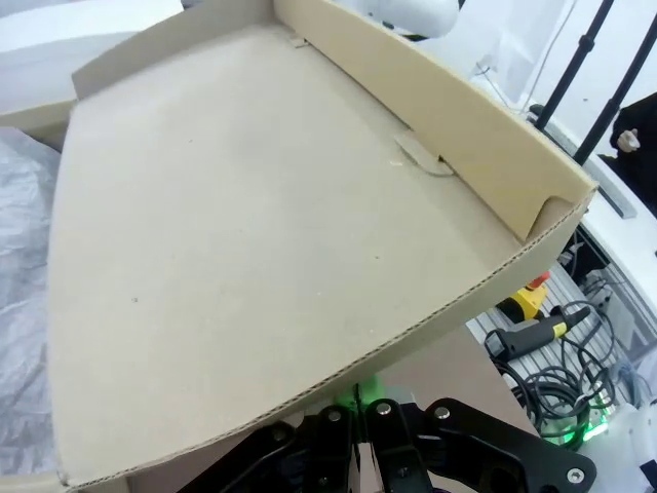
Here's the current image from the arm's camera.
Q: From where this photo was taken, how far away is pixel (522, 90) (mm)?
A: about 798mm
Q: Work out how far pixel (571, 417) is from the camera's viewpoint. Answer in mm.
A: about 420mm
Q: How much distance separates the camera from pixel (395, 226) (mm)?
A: about 168mm
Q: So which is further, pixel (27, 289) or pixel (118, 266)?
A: pixel (27, 289)
